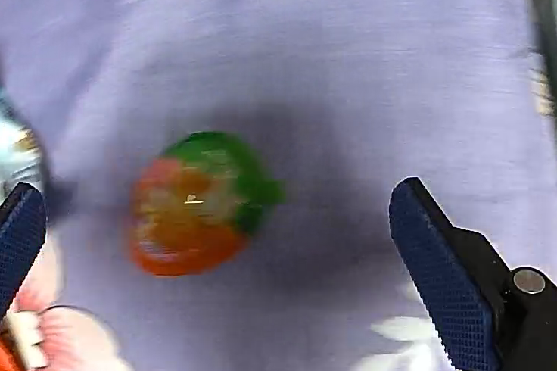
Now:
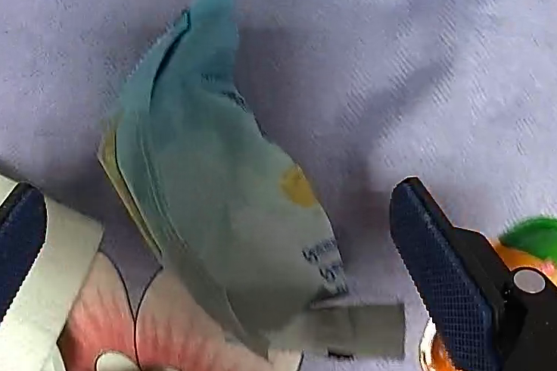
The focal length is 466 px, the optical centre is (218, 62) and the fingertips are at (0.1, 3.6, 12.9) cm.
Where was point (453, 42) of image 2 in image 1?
[112, 29]
